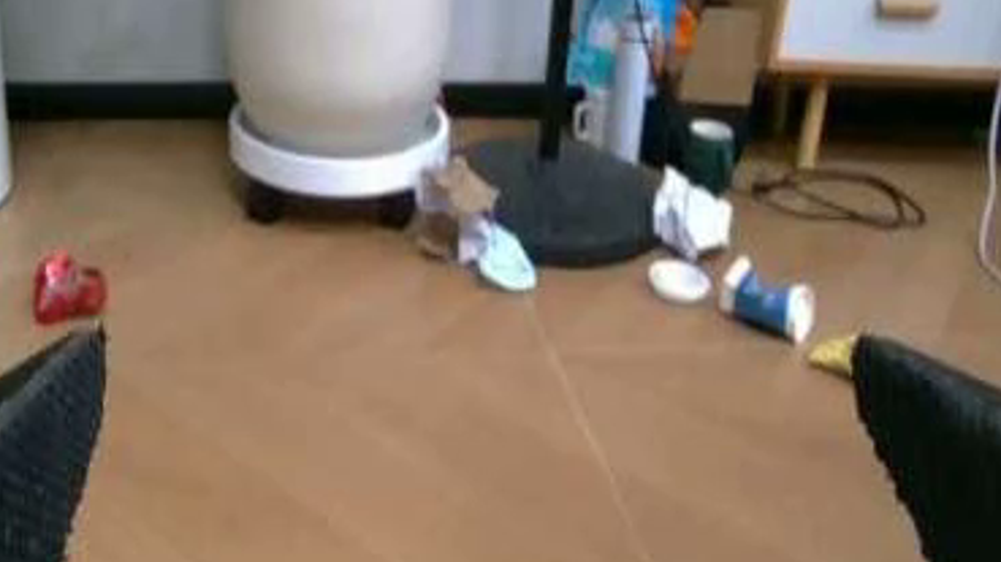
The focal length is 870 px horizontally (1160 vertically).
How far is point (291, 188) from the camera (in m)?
1.44
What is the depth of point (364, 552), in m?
0.91
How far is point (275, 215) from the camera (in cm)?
151.8
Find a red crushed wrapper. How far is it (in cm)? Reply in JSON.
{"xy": [71, 289], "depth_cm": 123.1}
